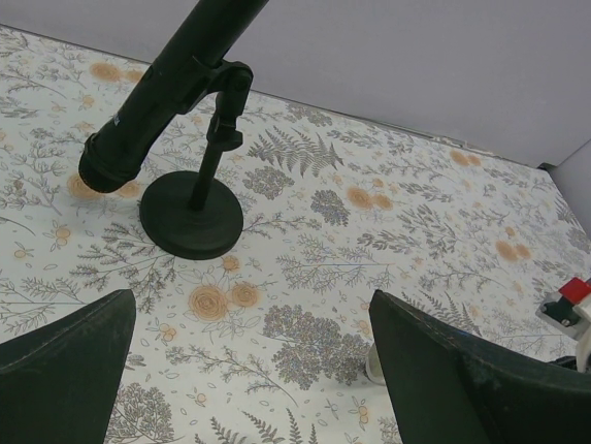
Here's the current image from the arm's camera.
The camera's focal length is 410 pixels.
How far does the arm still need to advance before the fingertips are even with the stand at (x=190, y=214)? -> 22.6 centimeters
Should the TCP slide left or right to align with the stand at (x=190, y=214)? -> left
